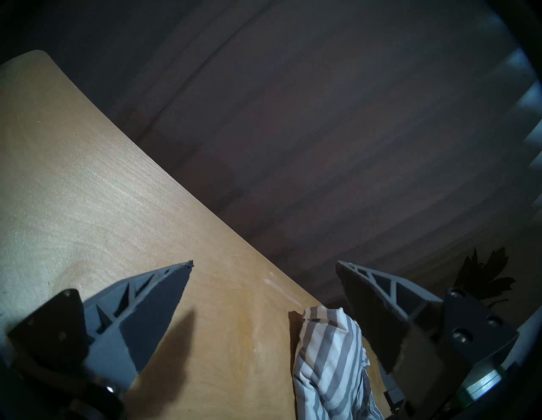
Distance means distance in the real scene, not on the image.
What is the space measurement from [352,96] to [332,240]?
0.671 meters

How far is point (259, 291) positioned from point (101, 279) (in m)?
0.213

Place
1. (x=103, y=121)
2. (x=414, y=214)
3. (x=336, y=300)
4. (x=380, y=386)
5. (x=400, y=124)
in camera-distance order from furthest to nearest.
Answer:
(x=336, y=300), (x=414, y=214), (x=400, y=124), (x=380, y=386), (x=103, y=121)

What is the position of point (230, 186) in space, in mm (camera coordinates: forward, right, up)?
(911, -164, 100)

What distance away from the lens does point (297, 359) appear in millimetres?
281

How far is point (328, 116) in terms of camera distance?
712 mm

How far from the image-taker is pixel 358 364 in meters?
0.330

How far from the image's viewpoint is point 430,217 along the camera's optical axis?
0.924 metres

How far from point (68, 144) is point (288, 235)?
959mm

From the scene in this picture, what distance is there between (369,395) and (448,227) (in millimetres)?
964

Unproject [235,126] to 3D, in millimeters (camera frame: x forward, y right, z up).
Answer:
(751, -121, 307)

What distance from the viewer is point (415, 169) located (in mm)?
794

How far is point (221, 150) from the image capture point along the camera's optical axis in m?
0.812

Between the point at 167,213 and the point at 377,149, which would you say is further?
the point at 377,149

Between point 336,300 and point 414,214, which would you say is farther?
point 336,300

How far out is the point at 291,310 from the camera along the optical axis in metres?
0.352

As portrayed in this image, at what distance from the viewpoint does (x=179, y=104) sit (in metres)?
0.709

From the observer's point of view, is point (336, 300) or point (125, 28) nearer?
point (125, 28)

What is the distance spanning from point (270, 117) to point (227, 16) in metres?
0.351

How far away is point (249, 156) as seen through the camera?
2.690 ft

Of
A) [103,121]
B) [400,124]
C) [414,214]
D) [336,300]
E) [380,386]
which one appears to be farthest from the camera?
[336,300]

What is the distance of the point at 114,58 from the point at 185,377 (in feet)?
3.105

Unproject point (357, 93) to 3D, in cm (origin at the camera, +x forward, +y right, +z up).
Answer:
(65.8, 30.9, 39.5)
